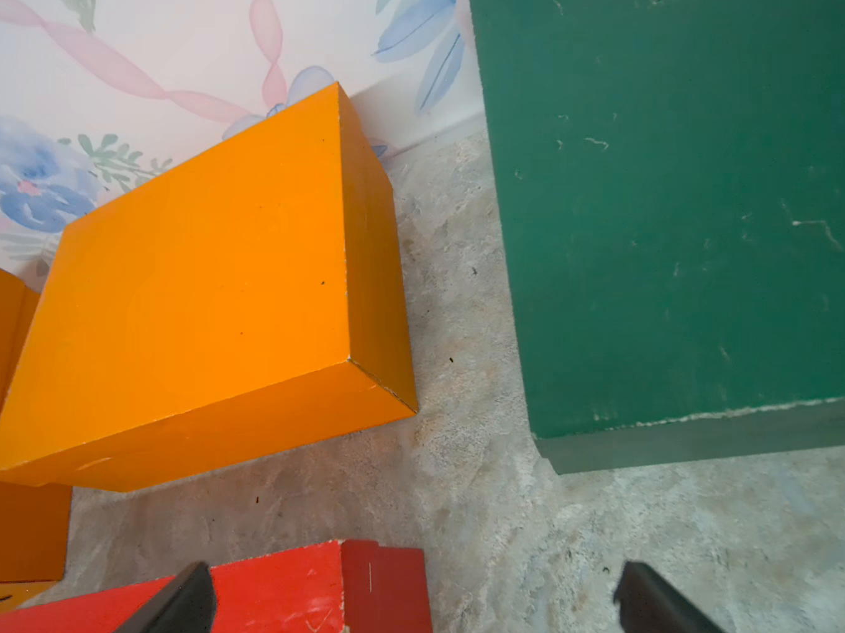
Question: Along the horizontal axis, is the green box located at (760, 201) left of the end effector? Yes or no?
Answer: no

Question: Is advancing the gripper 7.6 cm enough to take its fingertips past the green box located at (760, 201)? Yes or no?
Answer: no

